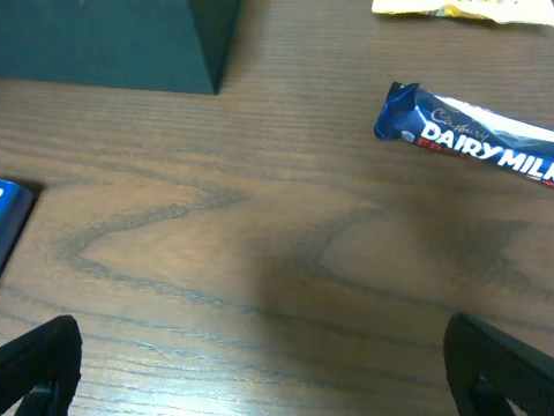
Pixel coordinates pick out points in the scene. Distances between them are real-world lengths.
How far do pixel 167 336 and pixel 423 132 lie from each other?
0.180 meters

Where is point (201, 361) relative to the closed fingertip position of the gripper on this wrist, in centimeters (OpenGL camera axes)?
(-3.4, -4.5, -9.7)

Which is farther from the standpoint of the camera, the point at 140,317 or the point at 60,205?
the point at 60,205

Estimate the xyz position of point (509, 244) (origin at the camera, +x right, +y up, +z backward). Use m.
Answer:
(0.126, -0.020, -0.209)

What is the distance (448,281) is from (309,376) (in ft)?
0.288

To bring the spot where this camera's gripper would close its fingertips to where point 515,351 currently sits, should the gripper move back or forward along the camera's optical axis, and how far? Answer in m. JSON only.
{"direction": "back", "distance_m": 0.021}

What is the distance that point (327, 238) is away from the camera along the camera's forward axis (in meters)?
0.214

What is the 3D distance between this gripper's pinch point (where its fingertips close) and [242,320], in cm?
10.7

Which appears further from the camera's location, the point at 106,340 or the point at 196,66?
the point at 196,66

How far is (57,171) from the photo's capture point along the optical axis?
9.34 inches

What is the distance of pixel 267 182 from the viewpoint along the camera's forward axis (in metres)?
0.228

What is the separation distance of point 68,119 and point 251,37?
0.469 feet

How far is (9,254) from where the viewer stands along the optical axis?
0.217 meters

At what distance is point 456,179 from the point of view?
0.224m

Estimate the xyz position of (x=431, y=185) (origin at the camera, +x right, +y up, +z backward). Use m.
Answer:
(0.090, 0.013, -0.223)

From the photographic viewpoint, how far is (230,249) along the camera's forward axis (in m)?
0.213

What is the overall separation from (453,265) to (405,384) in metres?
0.067

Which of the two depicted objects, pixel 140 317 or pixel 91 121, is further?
pixel 91 121

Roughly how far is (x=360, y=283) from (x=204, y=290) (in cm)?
8.5

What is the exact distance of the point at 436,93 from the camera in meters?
0.248

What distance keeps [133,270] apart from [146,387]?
0.204 feet

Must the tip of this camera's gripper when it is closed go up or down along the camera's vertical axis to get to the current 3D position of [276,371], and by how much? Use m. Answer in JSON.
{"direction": "down", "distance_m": 0.048}

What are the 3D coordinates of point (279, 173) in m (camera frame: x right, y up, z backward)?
(0.001, 0.021, -0.230)

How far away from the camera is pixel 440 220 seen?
8.47 inches

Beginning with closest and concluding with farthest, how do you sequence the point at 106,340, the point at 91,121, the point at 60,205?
the point at 106,340 < the point at 60,205 < the point at 91,121

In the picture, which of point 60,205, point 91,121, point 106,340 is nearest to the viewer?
point 106,340

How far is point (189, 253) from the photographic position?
0.213m
